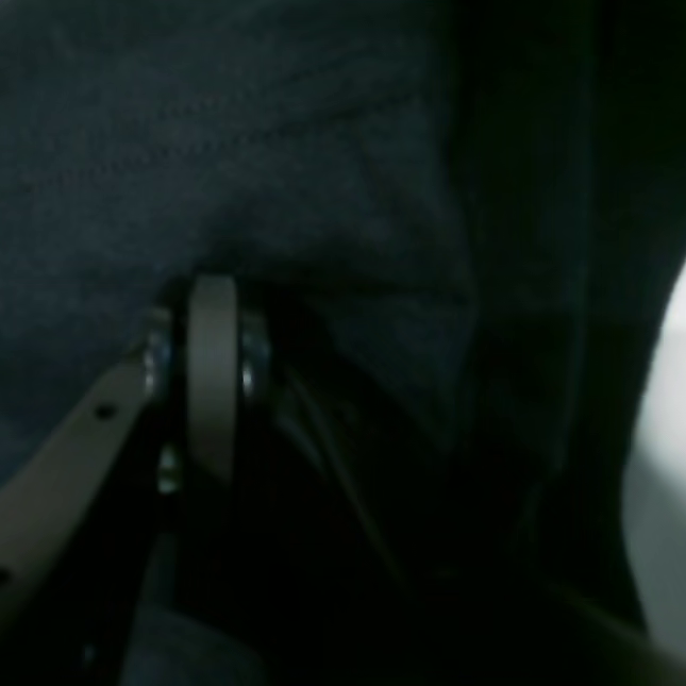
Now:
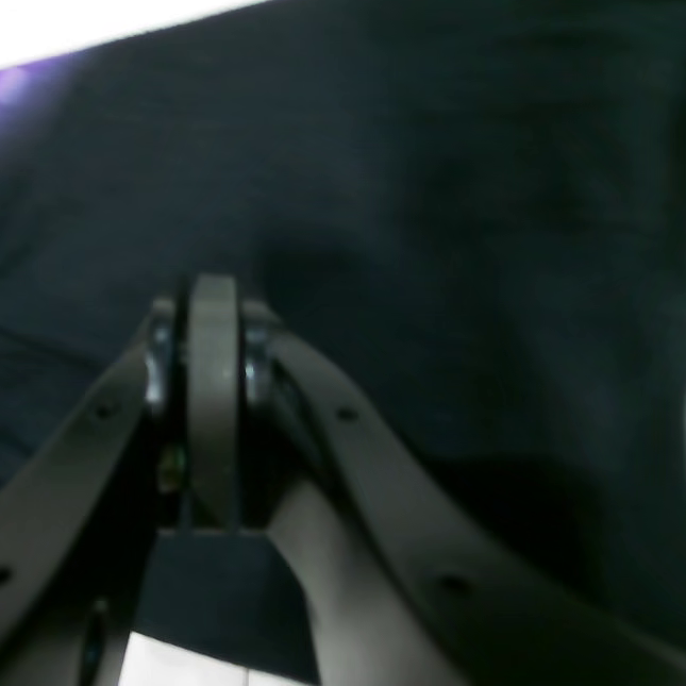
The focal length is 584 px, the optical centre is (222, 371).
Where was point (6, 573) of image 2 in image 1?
on the gripper
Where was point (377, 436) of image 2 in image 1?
on the gripper
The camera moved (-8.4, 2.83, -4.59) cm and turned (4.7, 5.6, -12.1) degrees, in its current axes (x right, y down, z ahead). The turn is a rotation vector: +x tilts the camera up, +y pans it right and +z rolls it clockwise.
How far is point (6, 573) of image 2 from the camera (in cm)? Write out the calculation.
In image 1: it moves with the camera, so can't triangulate
Depth by eye ~ 5.9 cm
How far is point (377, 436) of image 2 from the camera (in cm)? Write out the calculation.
In image 1: it moves with the camera, so can't triangulate
Depth by eye ~ 7.9 cm
